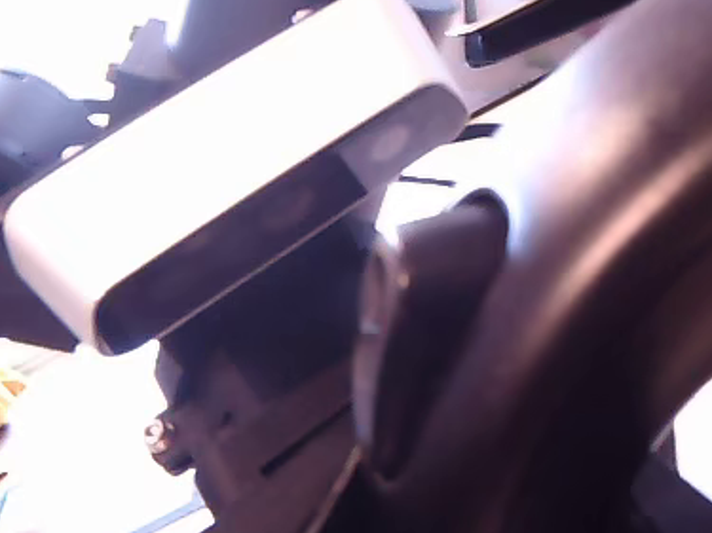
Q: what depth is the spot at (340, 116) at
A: 13.8 centimetres
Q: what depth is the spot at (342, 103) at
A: 13.8 centimetres
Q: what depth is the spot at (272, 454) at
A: 18.6 centimetres
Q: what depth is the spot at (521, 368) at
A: 8.0 centimetres
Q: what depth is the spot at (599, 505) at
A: 8.6 centimetres
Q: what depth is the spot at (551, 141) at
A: 8.2 centimetres
